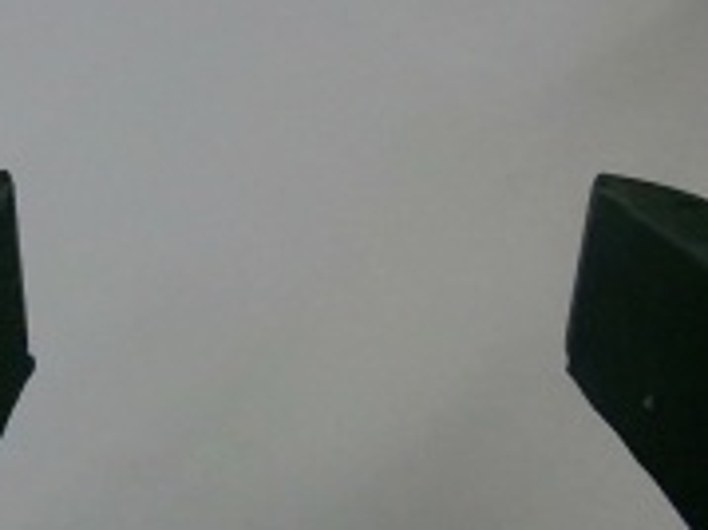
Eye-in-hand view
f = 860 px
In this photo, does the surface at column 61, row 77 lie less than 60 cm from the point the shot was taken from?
yes
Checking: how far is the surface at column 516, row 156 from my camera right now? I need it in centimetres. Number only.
28.3
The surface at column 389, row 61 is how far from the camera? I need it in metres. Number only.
0.325
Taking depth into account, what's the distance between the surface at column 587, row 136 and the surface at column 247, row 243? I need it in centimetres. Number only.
11.6
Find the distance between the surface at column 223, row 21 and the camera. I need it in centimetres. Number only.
35.2
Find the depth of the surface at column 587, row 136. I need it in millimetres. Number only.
289
